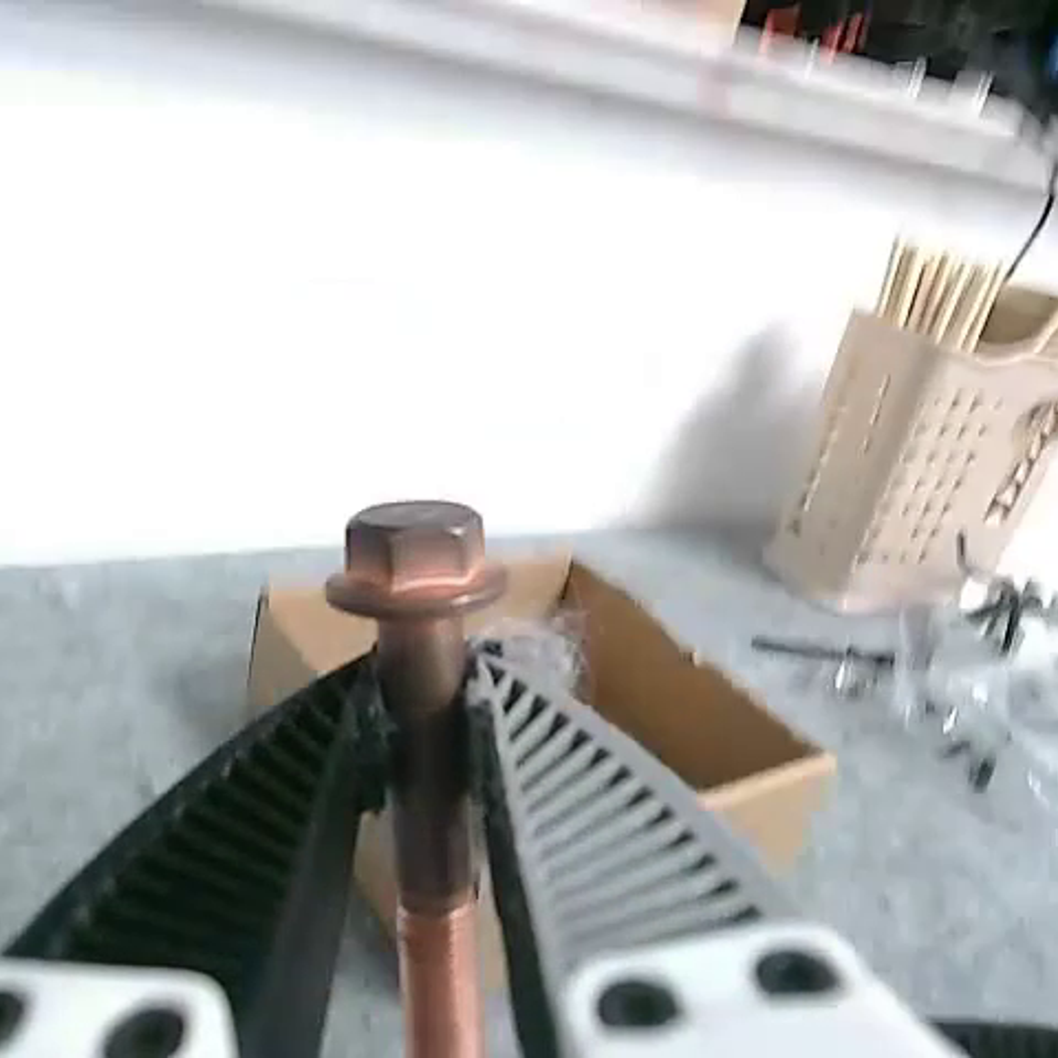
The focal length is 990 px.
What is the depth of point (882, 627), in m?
0.67
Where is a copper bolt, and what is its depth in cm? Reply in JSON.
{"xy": [417, 574], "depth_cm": 11.9}
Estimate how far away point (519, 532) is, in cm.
68.7
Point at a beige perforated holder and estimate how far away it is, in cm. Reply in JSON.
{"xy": [937, 439], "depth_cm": 66.3}
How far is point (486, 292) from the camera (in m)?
0.61
